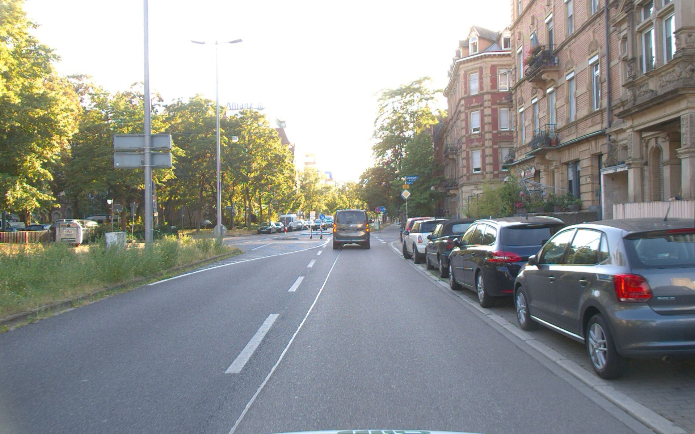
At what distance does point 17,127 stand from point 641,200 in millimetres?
31538

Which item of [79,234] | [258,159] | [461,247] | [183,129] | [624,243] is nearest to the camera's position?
[624,243]

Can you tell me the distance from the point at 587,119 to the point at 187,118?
52.7m

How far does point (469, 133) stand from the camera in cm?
5569

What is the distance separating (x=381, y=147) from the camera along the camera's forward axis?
74253 millimetres

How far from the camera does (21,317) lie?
856 cm

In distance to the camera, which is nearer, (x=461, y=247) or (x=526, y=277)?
(x=526, y=277)

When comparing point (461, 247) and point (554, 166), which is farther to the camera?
point (554, 166)

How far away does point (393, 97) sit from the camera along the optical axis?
74097 millimetres

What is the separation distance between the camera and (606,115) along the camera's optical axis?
76.0 ft

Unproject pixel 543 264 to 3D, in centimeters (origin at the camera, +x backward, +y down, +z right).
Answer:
(-749, 62, 244)

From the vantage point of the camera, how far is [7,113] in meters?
32.3

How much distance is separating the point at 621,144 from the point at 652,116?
4904mm

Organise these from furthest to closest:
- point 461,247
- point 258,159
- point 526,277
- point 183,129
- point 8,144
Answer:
point 258,159
point 183,129
point 8,144
point 461,247
point 526,277

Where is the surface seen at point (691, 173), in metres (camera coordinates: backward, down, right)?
(-15.28, -0.99, 8.85)

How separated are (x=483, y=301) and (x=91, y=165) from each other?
136ft

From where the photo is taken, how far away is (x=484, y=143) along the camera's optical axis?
178ft

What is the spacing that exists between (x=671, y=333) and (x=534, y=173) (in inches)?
1144

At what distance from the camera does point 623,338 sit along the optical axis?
17.2 feet

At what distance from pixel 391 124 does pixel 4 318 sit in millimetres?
67244

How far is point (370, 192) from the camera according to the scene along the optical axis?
77.1 metres

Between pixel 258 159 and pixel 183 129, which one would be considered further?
pixel 258 159

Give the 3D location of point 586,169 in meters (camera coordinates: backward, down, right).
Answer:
(-25.32, -1.82, 10.13)
